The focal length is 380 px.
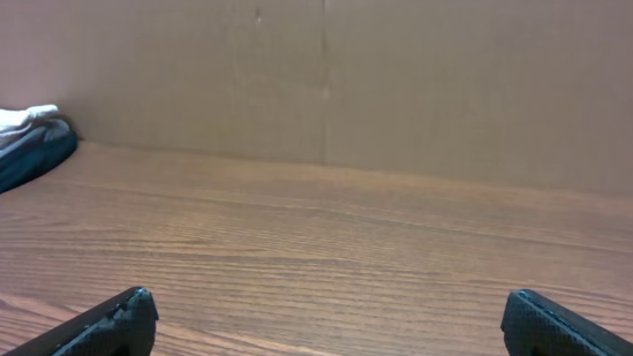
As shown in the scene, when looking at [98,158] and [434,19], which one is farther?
[98,158]

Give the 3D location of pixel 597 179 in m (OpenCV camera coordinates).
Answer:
(0.436, 0.002, 0.560)

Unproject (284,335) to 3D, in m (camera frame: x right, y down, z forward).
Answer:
(-0.027, 0.135, 0.322)

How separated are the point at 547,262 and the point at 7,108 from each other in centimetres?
95.1

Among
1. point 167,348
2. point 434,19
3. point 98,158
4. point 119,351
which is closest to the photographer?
point 119,351

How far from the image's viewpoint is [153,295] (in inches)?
14.35

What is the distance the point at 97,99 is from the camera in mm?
685

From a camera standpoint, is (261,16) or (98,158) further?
(98,158)

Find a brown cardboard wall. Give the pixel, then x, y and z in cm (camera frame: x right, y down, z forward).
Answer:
[426, 69], at (16.2, -16.0, 54.3)

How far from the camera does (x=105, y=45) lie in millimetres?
632

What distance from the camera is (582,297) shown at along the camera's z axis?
14.25 inches

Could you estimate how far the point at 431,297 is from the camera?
36.3 cm

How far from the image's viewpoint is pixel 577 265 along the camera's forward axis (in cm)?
40.6

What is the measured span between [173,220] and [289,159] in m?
0.24

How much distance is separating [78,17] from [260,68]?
0.32m

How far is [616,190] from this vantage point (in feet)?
1.84

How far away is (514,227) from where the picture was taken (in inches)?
18.69

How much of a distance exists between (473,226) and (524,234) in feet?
0.20
